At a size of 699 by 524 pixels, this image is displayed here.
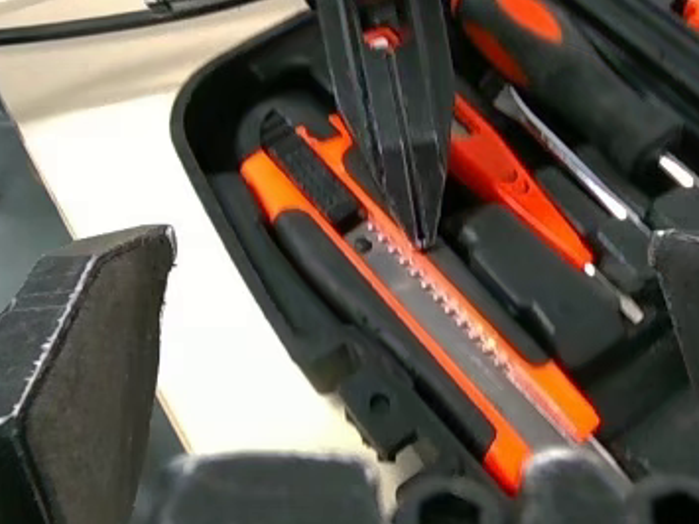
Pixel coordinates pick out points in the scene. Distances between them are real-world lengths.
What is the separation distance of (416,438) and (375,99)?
87mm

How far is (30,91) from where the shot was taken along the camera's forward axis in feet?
0.900

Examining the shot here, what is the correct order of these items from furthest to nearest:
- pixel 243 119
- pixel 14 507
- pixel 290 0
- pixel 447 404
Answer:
pixel 290 0
pixel 243 119
pixel 447 404
pixel 14 507

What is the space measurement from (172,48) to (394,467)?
0.175 m

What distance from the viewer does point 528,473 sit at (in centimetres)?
5.5

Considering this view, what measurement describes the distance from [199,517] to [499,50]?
21.9 centimetres

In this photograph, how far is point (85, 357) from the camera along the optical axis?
70 millimetres

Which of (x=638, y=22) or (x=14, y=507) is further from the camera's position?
(x=638, y=22)

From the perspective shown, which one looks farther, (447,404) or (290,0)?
(290,0)

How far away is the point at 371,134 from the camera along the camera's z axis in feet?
0.684

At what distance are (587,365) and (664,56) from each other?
4.17 inches

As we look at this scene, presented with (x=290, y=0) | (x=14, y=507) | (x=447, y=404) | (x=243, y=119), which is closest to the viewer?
(x=14, y=507)

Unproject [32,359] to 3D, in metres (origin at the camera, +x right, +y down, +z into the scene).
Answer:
(-0.026, 0.008, 0.064)

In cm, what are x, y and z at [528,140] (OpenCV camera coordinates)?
(5.4, -3.7, 23.4)

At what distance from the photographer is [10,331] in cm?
6.7

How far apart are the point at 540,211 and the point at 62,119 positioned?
6.43 inches

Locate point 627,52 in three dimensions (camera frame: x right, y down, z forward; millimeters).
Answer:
(87, -65, 239)

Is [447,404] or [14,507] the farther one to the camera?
[447,404]

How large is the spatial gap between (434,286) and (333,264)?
27 millimetres

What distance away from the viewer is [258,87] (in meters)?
0.245

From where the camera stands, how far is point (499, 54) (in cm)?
24.5

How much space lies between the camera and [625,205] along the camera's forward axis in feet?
0.705

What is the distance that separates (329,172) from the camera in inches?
8.87
